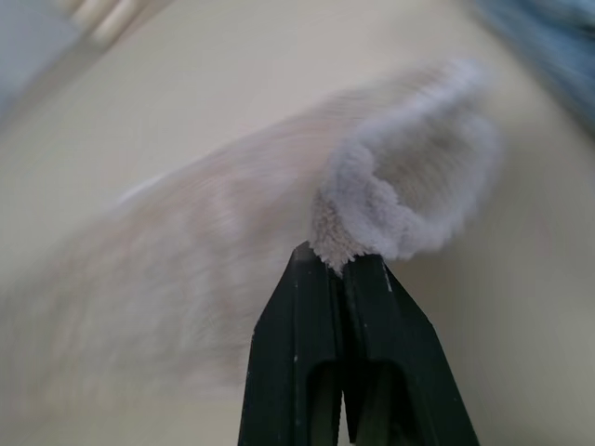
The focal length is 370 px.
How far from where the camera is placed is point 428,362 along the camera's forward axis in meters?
0.06

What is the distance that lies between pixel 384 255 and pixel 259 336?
2.9 cm

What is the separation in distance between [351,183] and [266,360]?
3.8 cm

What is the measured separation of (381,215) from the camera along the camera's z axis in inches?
2.99

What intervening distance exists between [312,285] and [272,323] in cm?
1.0

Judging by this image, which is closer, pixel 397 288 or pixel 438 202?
pixel 397 288

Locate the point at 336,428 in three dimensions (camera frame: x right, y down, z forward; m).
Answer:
(0.008, 0.037, 0.066)

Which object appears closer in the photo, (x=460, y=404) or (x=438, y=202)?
(x=460, y=404)

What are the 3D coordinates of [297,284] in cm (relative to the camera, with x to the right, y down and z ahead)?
(0.1, 1.2, 7.1)

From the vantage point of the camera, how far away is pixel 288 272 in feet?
0.25

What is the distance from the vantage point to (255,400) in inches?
2.28

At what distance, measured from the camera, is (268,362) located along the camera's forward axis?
0.06 m

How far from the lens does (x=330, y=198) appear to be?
75 millimetres

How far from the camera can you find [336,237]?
74mm

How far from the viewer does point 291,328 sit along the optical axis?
65 millimetres

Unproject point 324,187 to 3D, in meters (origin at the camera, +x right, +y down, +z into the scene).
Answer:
(0.006, -0.007, 0.075)

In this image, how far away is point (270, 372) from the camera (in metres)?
0.06
